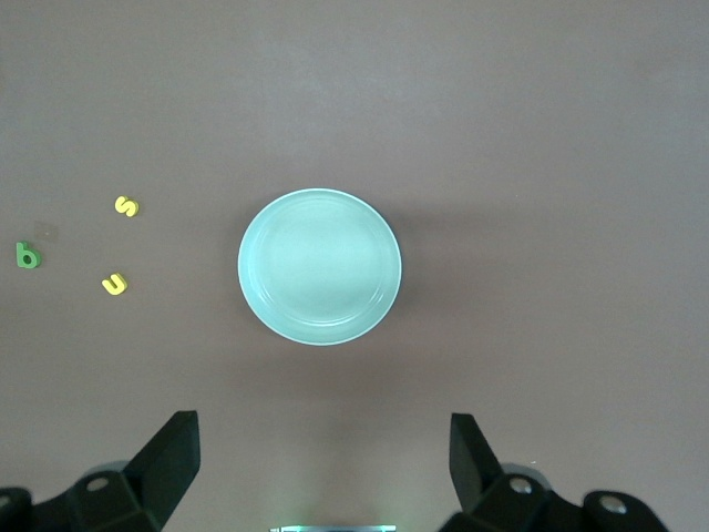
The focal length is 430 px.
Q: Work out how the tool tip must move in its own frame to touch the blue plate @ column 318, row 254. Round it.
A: In the end effector's own frame, reaching the blue plate takes a move of 3 centimeters left, 3 centimeters up and 38 centimeters forward.
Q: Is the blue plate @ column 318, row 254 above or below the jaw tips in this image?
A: The blue plate @ column 318, row 254 appears above the jaw tips in the image.
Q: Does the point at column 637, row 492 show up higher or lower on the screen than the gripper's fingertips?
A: The point at column 637, row 492 is lower in the photo.
